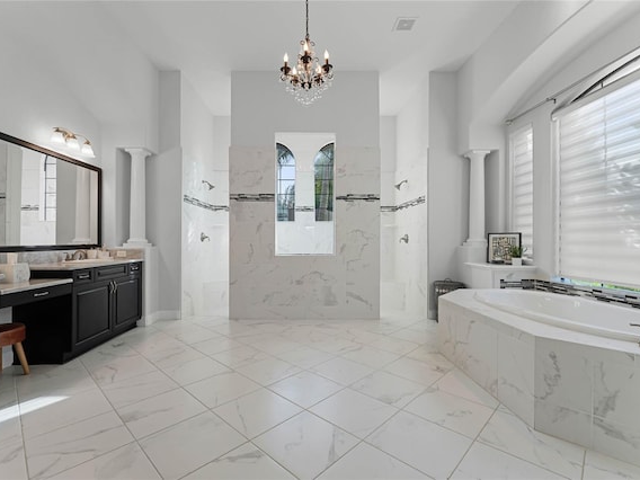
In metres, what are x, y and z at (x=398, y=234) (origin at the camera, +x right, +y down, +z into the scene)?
(1.36, -0.09, 5.37)

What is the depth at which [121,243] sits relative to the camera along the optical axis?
12.8 feet

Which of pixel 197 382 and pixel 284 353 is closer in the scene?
pixel 197 382

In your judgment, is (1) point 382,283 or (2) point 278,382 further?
(1) point 382,283

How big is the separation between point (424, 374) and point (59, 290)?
3.12 m

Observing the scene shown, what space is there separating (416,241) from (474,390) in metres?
2.61

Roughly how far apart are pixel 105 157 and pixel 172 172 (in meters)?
0.81

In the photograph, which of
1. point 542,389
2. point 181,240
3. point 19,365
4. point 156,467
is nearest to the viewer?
point 156,467

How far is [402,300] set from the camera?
5.01 metres

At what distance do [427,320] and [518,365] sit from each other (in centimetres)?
222

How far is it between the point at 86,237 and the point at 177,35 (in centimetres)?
254

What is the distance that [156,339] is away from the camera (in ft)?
10.6

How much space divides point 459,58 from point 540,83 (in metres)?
1.02

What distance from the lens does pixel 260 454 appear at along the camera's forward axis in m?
1.49

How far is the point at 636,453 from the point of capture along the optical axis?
1.51 m

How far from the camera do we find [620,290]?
8.24ft

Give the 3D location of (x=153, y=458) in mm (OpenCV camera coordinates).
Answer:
(-811, 1062, 1454)

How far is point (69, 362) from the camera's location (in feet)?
8.54

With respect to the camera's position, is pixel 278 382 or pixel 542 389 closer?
pixel 542 389

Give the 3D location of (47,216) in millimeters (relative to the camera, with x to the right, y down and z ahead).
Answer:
(-2704, -228, 2929)

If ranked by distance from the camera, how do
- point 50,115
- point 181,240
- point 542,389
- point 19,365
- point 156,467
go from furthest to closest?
point 181,240, point 50,115, point 19,365, point 542,389, point 156,467

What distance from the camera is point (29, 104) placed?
278 centimetres

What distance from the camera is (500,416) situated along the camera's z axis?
1875mm
